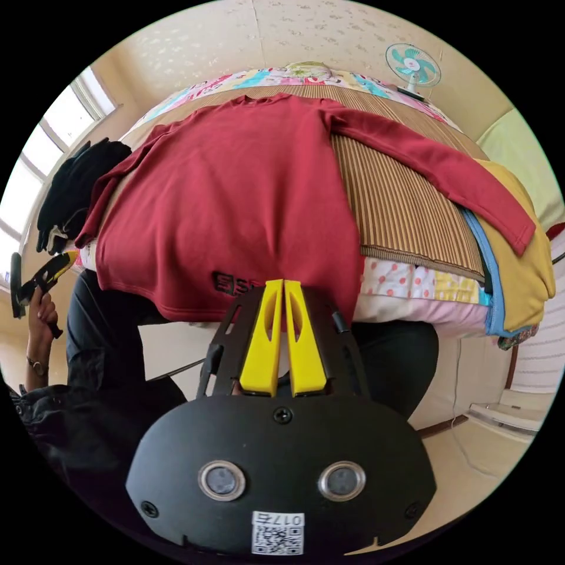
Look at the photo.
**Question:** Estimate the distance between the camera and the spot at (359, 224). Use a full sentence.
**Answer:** The spot at (359, 224) has a depth from the camera of 0.168 m.

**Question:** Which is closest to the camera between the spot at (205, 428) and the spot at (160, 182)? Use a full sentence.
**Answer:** Of the spot at (205, 428) and the spot at (160, 182), the shallower in depth is the spot at (205, 428).

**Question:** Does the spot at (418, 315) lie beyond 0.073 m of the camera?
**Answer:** yep

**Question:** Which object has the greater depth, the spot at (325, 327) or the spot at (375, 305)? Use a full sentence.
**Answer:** Between the spot at (325, 327) and the spot at (375, 305), the more distant from the lens is the spot at (375, 305).

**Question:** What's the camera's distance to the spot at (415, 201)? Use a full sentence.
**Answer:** The camera depth at the spot at (415, 201) is 0.175 m.

